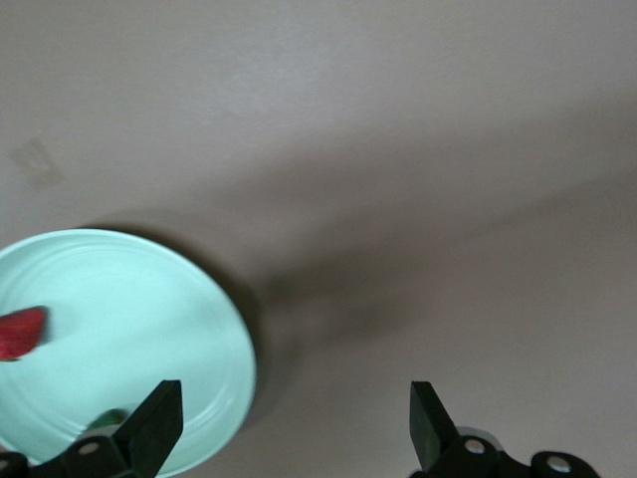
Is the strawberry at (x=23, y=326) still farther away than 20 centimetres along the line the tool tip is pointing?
No
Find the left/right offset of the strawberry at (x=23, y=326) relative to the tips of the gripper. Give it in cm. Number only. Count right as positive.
-18.8
